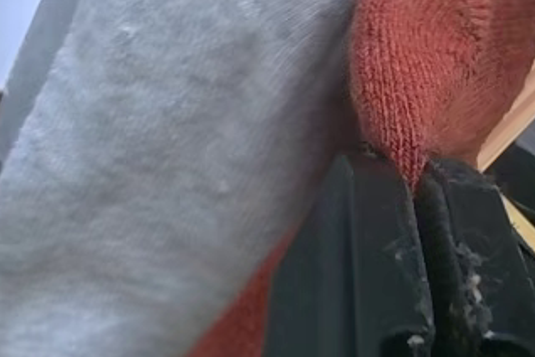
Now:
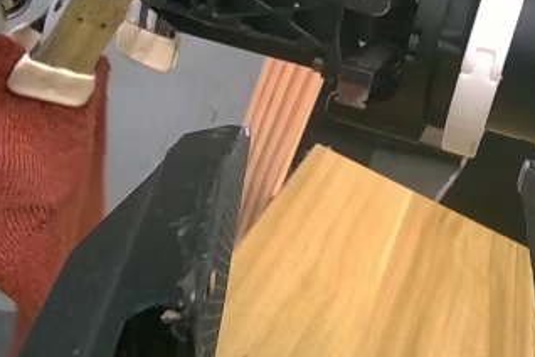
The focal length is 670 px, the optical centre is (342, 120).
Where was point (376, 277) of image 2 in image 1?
hidden
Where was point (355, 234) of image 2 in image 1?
hidden
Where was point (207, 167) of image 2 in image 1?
on the gripper
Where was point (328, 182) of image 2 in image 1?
hidden
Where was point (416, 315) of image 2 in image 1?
out of view
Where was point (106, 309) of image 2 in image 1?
on the gripper
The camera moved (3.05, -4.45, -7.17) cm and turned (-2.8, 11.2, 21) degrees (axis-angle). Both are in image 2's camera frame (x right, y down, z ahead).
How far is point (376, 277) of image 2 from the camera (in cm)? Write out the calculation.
In image 1: hidden, so can't triangulate
Depth by eye ≈ 46.4 cm
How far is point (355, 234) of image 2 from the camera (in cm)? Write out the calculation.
In image 1: hidden, so can't triangulate
Depth by eye ≈ 49.8 cm
